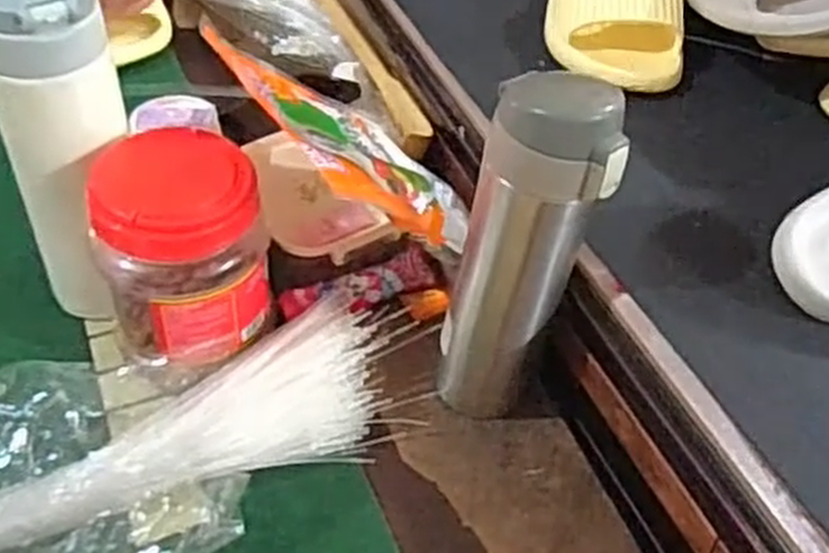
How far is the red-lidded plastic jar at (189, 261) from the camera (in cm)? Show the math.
Edge pixels: (178, 127), (178, 365)
Real size ≈ 13.8 cm
Size in the image = 365 − 127 = 238 px
Focal length ≈ 870 px
Distance = focal length × real size ÷ size in the image = 870 × 13.8 ÷ 238 = 50.4 cm
